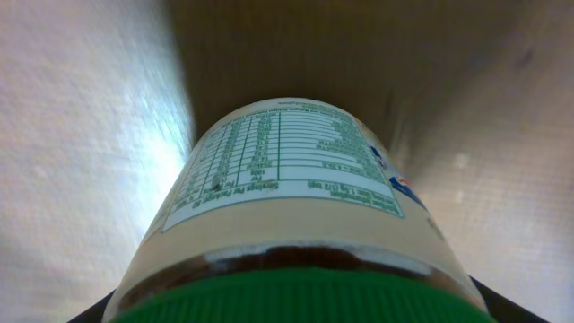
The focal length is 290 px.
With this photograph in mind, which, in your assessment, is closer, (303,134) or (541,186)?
(303,134)

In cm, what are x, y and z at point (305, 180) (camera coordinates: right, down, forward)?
(0.4, 0.4, 5.5)

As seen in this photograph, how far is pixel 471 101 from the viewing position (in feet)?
0.287

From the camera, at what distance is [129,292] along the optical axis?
49 mm

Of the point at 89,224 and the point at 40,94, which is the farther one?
the point at 89,224

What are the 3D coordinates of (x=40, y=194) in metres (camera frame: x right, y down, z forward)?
(-0.087, 0.012, 0.103)

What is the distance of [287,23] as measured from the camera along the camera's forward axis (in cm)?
7.4

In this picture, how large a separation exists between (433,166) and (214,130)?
7.5cm

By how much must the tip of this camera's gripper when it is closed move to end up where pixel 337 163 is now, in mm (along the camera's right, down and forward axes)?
(11, -34, -34)

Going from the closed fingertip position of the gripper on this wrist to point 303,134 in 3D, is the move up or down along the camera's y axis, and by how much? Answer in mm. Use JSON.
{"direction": "up", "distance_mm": 41}

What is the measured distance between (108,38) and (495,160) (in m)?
0.126

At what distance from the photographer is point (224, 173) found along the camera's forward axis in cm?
6.1

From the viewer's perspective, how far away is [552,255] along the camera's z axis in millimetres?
132

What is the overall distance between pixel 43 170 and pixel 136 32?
0.061m

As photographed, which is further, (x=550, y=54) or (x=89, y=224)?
(x=89, y=224)

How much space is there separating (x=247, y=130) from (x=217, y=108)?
2.0 centimetres

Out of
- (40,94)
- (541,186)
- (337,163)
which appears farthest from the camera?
(541,186)

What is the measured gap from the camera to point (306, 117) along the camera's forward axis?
0.074 metres

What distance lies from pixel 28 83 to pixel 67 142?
0.76 inches

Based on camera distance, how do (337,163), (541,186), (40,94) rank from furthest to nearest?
(541,186)
(40,94)
(337,163)

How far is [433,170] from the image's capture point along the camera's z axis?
0.336 feet

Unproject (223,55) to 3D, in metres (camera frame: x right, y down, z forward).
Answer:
(-0.016, -0.028, 0.078)

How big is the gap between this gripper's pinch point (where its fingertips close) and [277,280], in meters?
0.056

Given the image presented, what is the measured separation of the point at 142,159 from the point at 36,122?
0.031 metres

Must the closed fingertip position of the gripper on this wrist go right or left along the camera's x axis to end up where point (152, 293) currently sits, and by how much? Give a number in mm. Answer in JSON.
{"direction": "left", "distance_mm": 21}

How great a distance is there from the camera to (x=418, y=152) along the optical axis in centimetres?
9.8

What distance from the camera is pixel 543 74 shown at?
0.083 m
